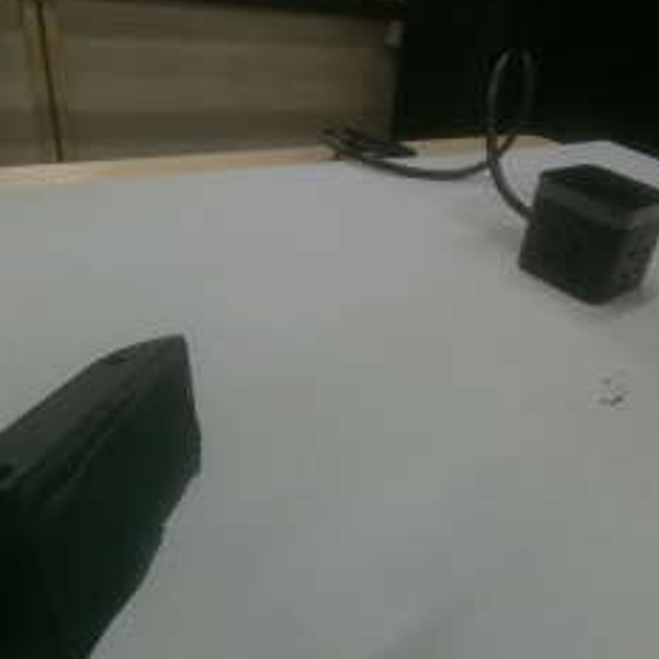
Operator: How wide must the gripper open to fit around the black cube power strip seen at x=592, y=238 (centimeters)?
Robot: 7.4
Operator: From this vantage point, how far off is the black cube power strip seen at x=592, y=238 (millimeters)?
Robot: 322
